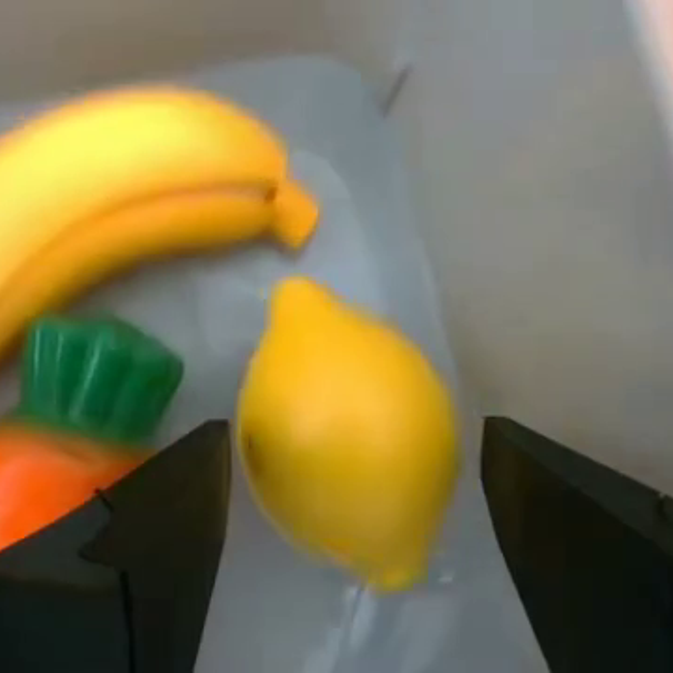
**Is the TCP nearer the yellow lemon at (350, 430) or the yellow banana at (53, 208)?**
the yellow lemon

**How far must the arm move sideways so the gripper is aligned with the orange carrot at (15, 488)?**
left 5.6 cm

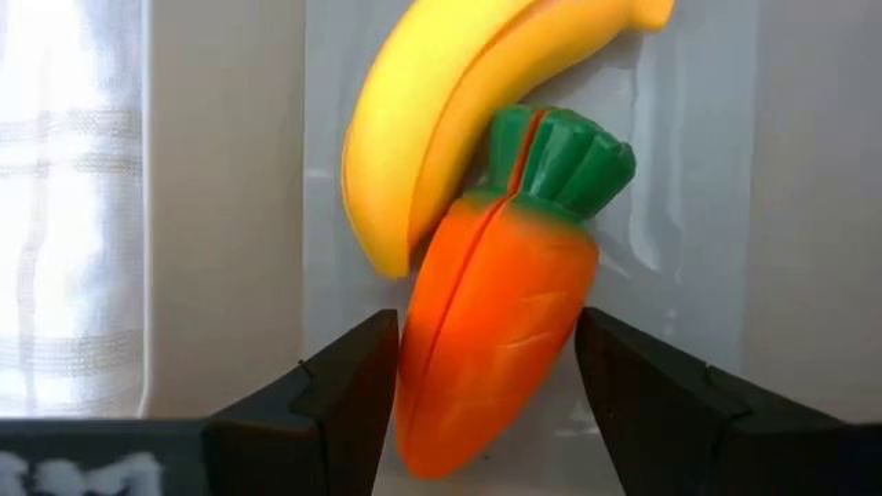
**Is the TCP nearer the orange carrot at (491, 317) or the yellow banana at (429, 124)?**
the orange carrot

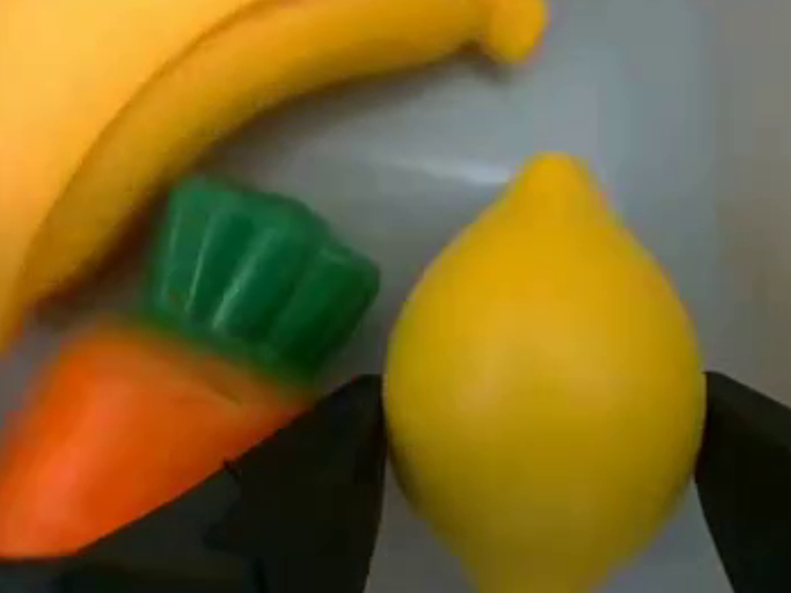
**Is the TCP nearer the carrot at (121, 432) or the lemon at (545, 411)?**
the lemon

